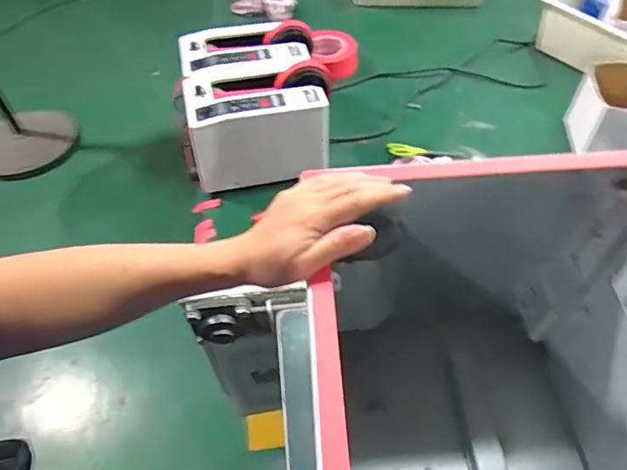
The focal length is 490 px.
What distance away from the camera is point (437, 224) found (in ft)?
1.726

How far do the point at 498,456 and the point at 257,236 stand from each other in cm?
39.1

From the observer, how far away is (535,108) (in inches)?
40.12

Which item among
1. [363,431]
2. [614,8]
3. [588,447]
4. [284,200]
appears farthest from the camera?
[614,8]

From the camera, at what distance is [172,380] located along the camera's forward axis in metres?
1.443

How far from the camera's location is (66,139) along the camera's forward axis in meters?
2.063

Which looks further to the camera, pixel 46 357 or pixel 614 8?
pixel 46 357

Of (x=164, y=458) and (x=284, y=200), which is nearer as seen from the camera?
(x=284, y=200)

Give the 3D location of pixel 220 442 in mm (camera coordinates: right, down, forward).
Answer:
(-270, 604, 1444)

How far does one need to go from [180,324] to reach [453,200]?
1.076m

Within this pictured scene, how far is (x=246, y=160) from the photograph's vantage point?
0.797 meters

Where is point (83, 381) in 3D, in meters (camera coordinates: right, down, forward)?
(-0.653, 0.418, 1.432)

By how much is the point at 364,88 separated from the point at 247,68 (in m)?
0.301

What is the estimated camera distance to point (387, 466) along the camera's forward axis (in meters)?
0.558

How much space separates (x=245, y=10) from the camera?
3.981 ft

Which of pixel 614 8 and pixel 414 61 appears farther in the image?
pixel 414 61

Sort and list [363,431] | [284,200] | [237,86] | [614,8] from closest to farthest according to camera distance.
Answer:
[284,200], [363,431], [237,86], [614,8]

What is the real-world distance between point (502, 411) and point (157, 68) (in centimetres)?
220.5

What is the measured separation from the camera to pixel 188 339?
1.417 metres

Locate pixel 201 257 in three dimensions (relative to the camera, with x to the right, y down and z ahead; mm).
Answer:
(-83, 17, 371)

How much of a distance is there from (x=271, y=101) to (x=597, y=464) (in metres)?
0.635

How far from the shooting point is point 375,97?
3.424 feet

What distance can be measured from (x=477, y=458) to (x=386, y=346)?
15.9 cm
